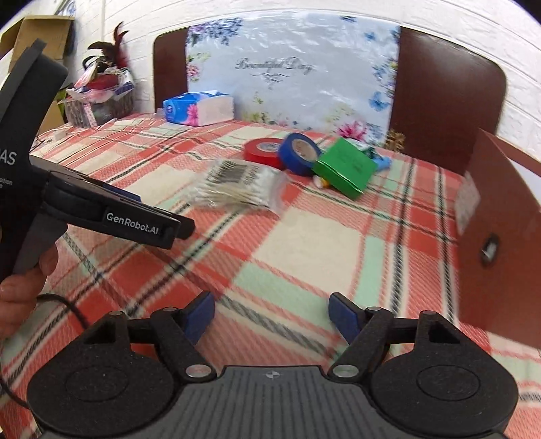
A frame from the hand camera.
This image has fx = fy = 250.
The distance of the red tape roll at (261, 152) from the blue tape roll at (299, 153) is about 5 cm.
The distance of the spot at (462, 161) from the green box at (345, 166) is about 28 cm.
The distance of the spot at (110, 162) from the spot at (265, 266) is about 33 cm.
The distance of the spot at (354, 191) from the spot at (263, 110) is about 33 cm.
